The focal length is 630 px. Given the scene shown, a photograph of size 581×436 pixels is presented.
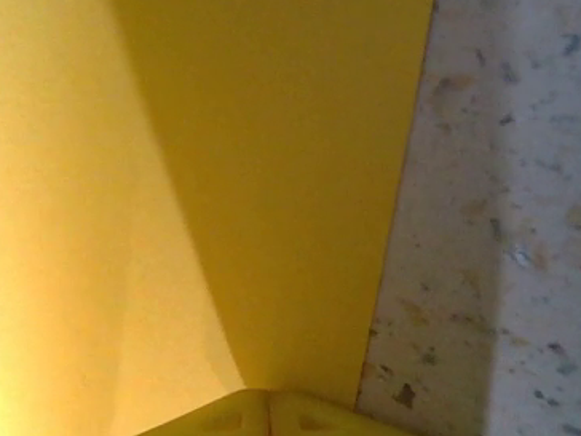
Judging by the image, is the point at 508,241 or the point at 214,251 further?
the point at 214,251

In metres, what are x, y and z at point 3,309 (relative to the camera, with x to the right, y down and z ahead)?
(-0.052, 0.017, 0.112)

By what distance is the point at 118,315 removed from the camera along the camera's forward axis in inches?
3.88

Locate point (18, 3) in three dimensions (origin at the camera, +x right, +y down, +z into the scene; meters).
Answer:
(-0.039, -0.031, 0.087)

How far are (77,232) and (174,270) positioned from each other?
19 mm

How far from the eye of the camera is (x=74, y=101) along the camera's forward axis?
0.289ft

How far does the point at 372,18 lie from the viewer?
0.065 meters

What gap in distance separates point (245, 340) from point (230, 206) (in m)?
0.020

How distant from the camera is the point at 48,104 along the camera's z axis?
3.56 inches

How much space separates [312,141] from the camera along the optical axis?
0.074 m

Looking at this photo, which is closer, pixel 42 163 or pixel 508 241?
pixel 508 241

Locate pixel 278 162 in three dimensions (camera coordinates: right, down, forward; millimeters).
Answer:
(-2, -7, 76)

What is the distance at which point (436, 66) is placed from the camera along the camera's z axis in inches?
2.52

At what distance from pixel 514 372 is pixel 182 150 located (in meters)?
0.048

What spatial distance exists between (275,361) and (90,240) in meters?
0.034

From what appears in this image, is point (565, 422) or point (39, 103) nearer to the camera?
point (565, 422)

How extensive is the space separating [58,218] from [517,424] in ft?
0.233

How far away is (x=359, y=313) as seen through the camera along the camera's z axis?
79mm

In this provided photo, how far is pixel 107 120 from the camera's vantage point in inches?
3.40

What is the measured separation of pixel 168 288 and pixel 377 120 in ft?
0.136

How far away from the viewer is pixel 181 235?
0.286 ft
